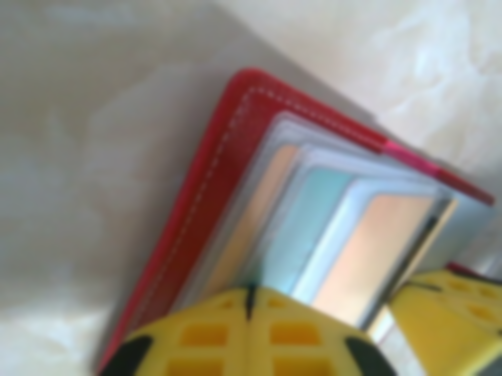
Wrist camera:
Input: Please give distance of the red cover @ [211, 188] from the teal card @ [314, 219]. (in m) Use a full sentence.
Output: The real-world distance between the red cover @ [211, 188] and the teal card @ [314, 219] is approximately 0.034 m.
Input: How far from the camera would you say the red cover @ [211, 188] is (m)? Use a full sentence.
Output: The depth at the red cover @ [211, 188] is 0.075 m.
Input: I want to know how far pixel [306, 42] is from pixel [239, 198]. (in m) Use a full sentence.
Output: The segment joining pixel [306, 42] and pixel [239, 198] has a length of 0.041 m.
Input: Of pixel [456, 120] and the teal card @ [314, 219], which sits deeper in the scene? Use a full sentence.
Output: When pixel [456, 120] and the teal card @ [314, 219] are compared by camera distance, the farther is pixel [456, 120].
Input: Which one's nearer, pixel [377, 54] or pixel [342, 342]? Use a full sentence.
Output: In this photo, of pixel [377, 54] and pixel [342, 342], the one closer to the camera is pixel [342, 342].
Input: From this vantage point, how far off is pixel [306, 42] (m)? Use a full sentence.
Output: Pixel [306, 42] appears at a camera distance of 0.073 m.
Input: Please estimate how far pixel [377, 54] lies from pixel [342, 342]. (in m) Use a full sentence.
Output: Pixel [377, 54] and pixel [342, 342] are 0.073 m apart.
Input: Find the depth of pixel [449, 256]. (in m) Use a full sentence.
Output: The range from the camera to pixel [449, 256] is 0.162 m.
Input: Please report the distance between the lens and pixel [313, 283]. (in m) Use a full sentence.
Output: In this image, the depth of pixel [313, 283] is roughly 0.108 m.
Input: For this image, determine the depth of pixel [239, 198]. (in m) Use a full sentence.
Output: The estimated depth of pixel [239, 198] from the camera is 0.078 m.
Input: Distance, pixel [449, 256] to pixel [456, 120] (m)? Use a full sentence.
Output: The direct distance between pixel [449, 256] and pixel [456, 120] works out to 0.083 m.
